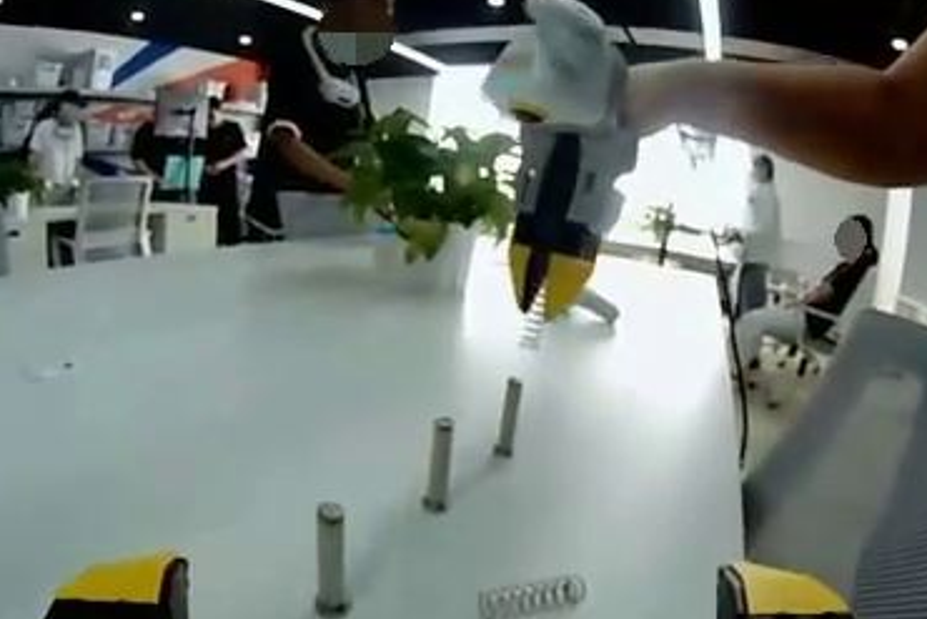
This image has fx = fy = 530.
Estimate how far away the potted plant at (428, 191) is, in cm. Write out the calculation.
Actual size ≈ 23.6 cm
Opposite edges: (411, 266), (441, 134)
Size in the image = sqrt((441 - 411)^2 + (266 - 134)^2) = 135 px
Distance = focal length * actual size / size in the image = 530 * 23.6 / 135 = 92.7 cm
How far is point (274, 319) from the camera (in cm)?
69.4
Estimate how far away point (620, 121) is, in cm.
30.9
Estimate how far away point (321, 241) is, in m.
1.576
